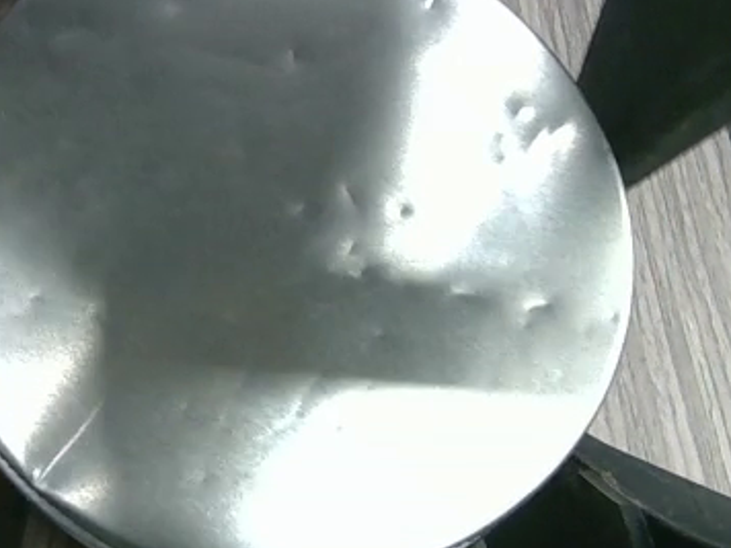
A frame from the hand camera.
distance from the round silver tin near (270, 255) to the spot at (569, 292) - 34 mm
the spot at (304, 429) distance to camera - 83 mm
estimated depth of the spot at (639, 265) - 186 mm
